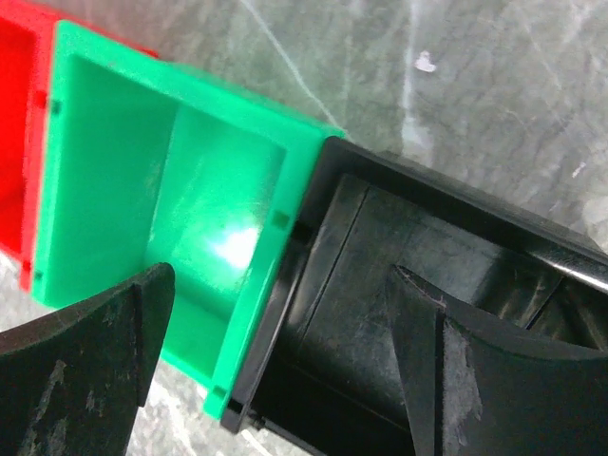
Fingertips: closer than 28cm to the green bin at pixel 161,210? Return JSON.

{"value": true}

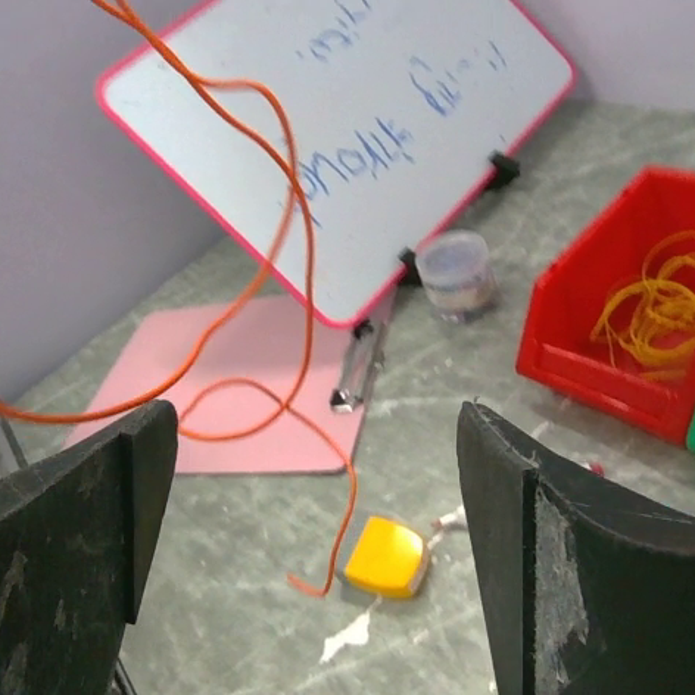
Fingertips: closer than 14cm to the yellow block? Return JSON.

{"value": false}

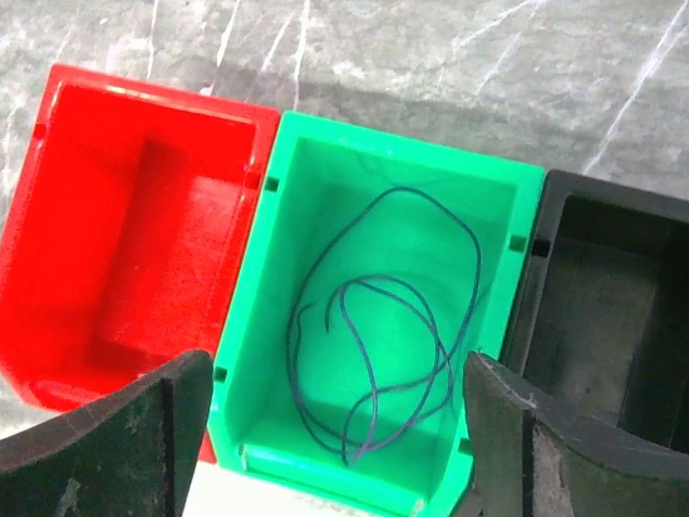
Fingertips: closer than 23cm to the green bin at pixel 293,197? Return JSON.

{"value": true}

